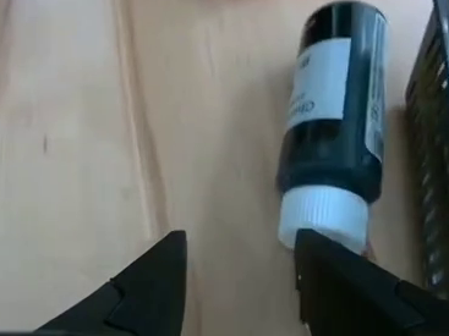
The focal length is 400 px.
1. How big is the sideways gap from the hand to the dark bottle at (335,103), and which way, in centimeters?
Roughly 3.0 cm right for the dark bottle at (335,103).
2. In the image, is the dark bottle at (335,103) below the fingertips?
No.
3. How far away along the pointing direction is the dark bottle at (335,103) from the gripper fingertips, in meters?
Still 0.037 m.
